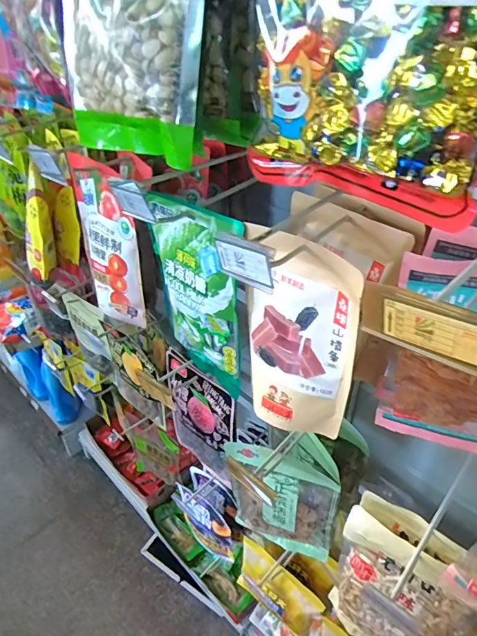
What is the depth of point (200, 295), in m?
0.54
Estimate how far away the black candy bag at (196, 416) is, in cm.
73.3
